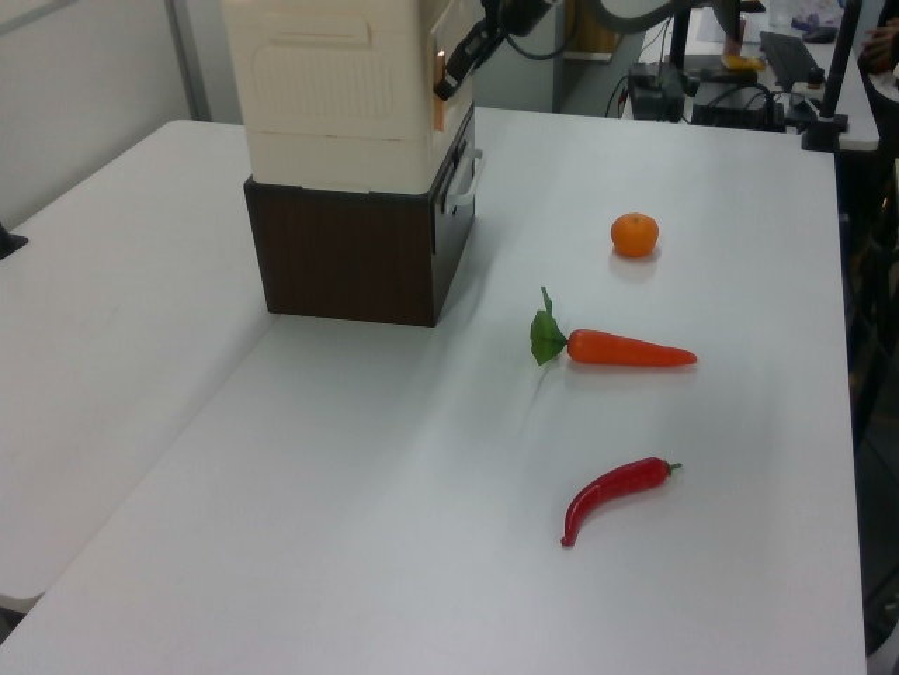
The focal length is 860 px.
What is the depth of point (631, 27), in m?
0.859
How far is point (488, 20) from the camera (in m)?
0.988
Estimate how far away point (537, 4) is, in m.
0.973
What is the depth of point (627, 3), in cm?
83.4
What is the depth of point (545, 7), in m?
0.983
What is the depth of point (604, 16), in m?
0.859
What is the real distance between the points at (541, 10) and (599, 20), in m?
0.122
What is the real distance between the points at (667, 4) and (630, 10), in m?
0.036
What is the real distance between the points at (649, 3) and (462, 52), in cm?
24.2
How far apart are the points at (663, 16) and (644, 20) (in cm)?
1.9
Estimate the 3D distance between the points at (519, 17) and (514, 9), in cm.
1.1
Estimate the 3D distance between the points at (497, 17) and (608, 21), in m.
0.165
